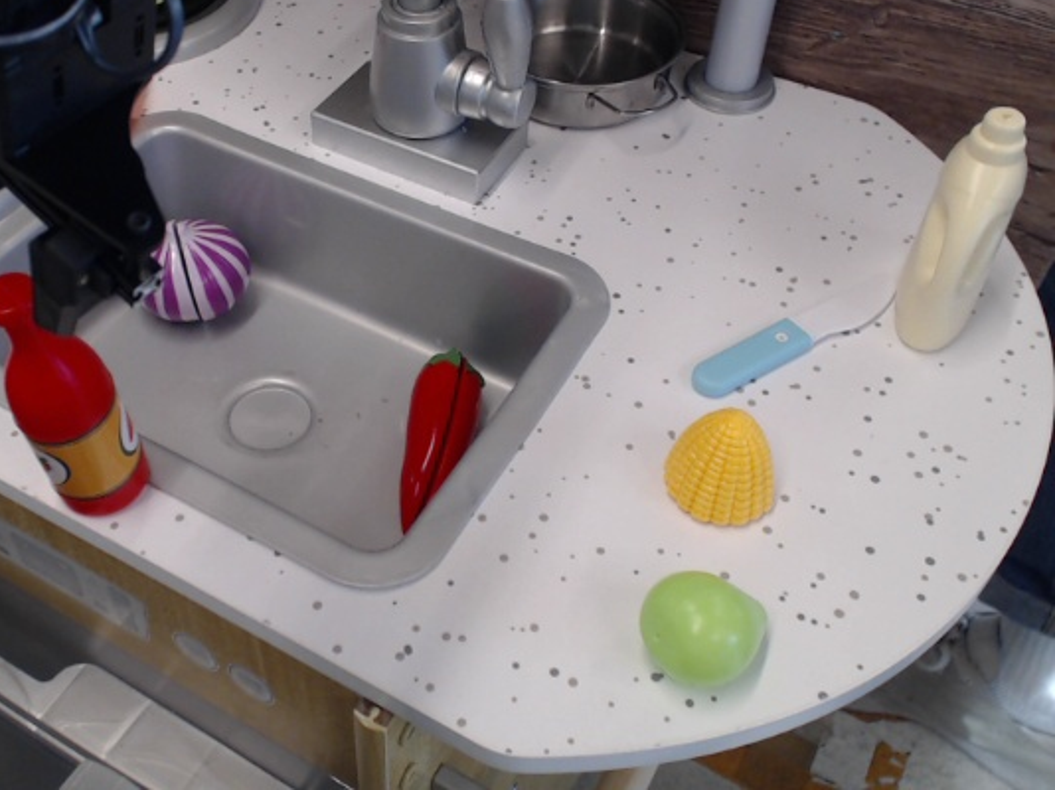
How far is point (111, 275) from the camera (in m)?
0.296
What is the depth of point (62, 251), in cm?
28.8
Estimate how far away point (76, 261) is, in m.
0.288
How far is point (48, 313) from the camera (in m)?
0.321
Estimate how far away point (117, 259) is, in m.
0.295
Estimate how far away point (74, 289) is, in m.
0.296
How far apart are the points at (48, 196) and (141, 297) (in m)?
0.035
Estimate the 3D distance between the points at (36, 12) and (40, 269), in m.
0.076
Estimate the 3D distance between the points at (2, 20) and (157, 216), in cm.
6.0
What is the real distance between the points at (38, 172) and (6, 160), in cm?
0.8
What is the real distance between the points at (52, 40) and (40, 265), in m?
0.070
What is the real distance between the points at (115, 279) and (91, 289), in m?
0.011
